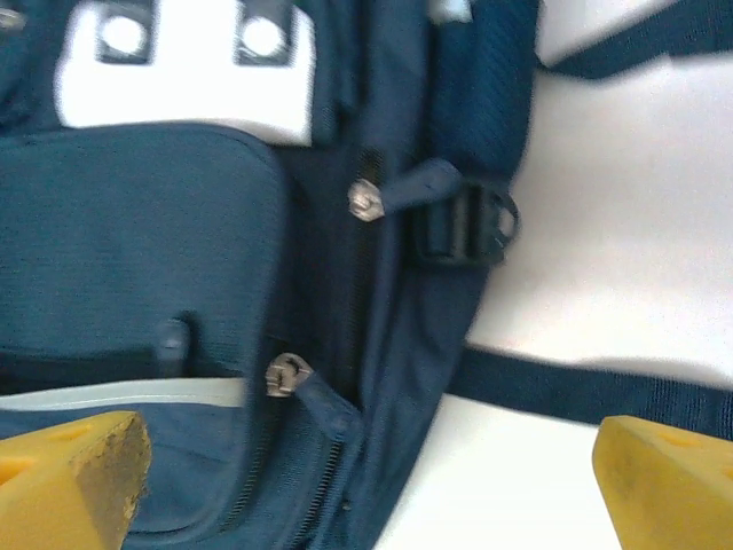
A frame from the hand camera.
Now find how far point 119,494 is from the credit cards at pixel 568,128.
Not in view
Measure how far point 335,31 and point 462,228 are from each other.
Approximately 0.090 m
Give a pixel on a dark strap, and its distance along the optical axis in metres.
596,390, 0.189 m
